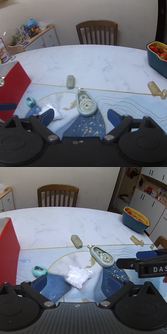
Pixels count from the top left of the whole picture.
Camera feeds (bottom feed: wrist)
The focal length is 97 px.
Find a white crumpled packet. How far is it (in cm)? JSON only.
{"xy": [78, 277], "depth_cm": 22.1}
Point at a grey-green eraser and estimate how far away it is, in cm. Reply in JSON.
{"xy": [76, 241], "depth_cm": 30.0}
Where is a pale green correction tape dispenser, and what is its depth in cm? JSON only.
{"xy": [102, 256], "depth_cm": 27.6}
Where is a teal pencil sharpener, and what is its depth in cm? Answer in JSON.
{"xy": [39, 270], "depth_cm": 21.2}
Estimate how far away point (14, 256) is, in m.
0.21
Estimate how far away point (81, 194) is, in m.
1.03
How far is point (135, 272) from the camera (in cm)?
27.3
